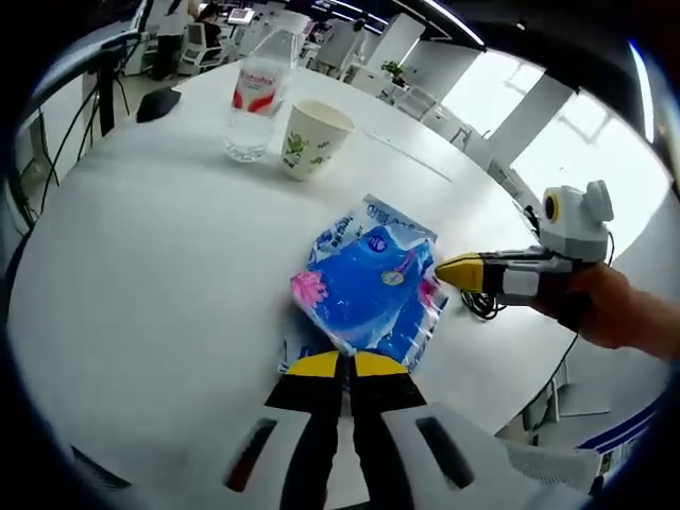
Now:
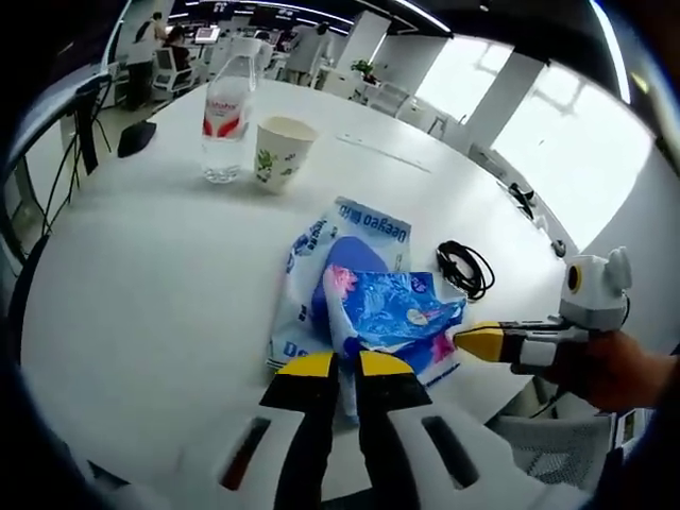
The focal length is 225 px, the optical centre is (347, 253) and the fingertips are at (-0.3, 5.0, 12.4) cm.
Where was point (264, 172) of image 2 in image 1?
[292, 157]
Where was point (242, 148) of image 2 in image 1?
[272, 128]
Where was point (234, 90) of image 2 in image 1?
[272, 65]
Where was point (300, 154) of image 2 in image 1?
[333, 143]
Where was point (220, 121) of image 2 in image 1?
[253, 95]
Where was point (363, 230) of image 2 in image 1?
[389, 233]
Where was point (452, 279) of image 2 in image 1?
[468, 296]
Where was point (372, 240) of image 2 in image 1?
[397, 245]
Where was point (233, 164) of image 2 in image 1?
[259, 143]
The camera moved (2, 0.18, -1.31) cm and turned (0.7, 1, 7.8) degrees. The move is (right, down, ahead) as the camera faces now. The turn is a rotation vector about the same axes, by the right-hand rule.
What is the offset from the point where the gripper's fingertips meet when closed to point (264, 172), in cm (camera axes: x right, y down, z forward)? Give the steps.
In image 1: (292, 157)
Lens distortion: too large to triangulate
Depth ≈ 23.6 cm
Right of the camera ≈ -9.6 cm
Down from the camera ≈ -9.4 cm
Offset = (right, down, depth) - fingertips = (-9.6, -9.4, 23.6) - (-0.3, 5.0, 12.4) = (-9.3, -14.4, 11.2) cm
Is that point where the fingertips would close? no
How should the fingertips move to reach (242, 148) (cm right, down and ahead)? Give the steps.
In image 1: (272, 128)
Lens distortion: too large to triangulate
Depth ≈ 22.2 cm
Right of the camera ≈ -12.2 cm
Down from the camera ≈ -12.4 cm
Offset = (right, down, depth) - fingertips = (-12.2, -12.4, 22.2) - (-0.3, 5.0, 12.4) = (-11.9, -17.4, 9.8) cm
Is that point where the fingertips would close? no
